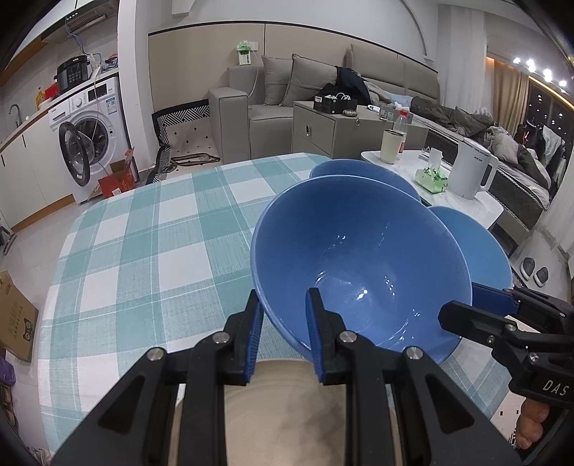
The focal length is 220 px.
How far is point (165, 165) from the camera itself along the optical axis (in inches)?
59.91

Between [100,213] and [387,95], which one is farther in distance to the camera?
[387,95]

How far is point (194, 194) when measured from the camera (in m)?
0.412

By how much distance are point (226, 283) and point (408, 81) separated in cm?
318.8

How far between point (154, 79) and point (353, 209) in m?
2.101

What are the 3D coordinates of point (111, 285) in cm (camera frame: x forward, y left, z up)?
(24.5, 25.7, -7.0)

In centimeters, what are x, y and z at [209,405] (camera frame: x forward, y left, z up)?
(4.6, 2.2, -4.8)

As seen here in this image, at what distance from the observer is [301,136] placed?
1.118 meters

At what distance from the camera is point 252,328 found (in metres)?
0.088

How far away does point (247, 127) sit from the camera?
125.3 centimetres

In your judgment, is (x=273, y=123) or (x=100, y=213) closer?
(x=100, y=213)

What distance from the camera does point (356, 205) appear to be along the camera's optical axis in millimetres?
189

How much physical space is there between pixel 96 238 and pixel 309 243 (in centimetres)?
41.0

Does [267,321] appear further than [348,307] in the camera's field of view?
Yes

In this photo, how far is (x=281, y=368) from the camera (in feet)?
0.541

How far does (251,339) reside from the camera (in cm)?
8.3

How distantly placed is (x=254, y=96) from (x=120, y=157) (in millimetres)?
1205

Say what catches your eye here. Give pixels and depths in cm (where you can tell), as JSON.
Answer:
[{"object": "blue bowl", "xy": [359, 258], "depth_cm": 19.8}, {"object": "white kettle", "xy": [470, 172]}, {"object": "washing machine", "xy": [92, 118]}, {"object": "checked tablecloth", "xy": [144, 233], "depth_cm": 32.8}, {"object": "side table", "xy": [477, 208]}]
